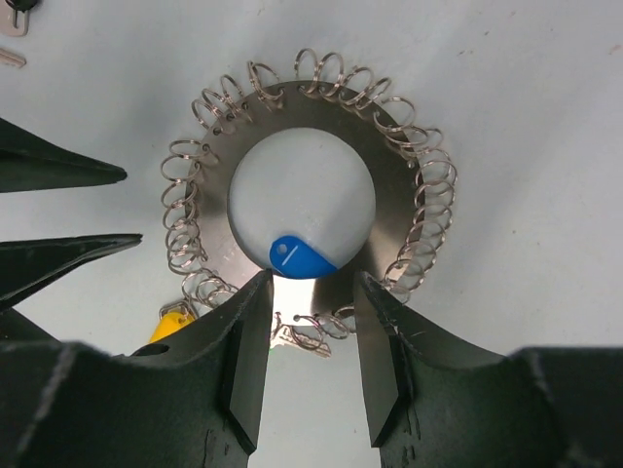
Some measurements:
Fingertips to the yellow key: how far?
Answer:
13.4 centimetres
